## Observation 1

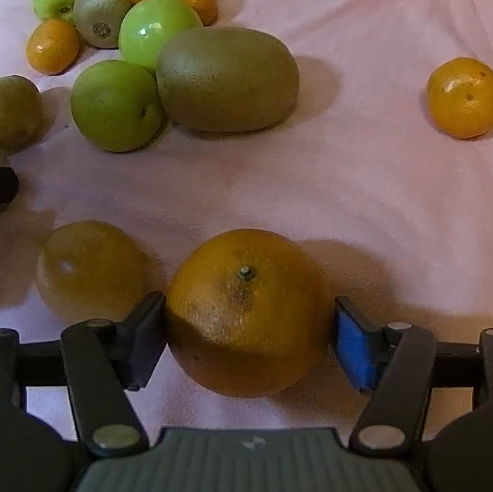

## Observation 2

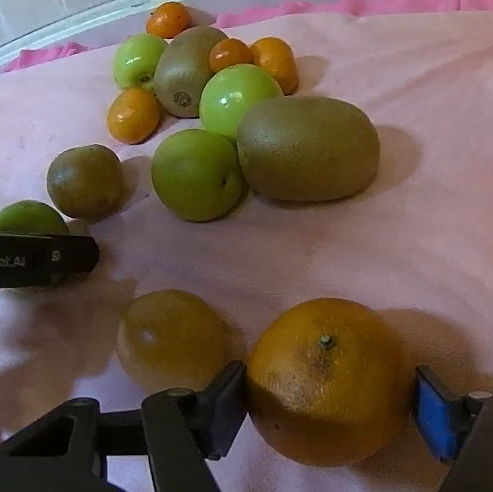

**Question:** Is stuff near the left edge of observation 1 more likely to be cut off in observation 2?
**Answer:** no

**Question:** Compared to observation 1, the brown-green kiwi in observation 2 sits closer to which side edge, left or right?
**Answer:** right

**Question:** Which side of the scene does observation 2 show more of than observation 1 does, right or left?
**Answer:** left

